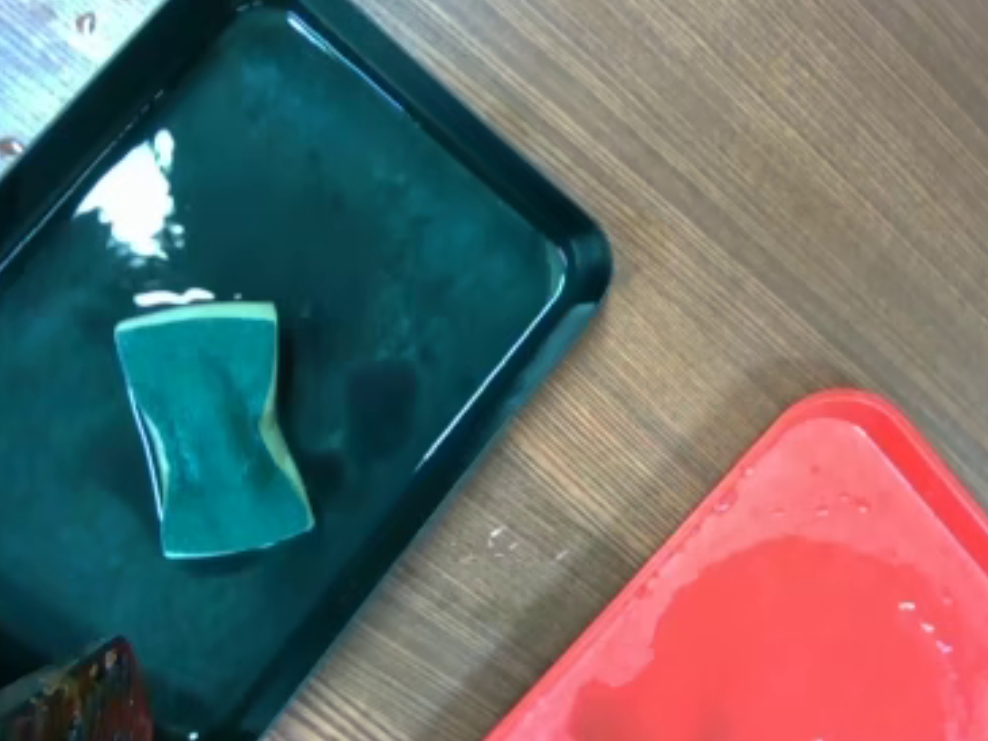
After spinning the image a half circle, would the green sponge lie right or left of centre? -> Right.
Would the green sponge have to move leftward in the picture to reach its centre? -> No.
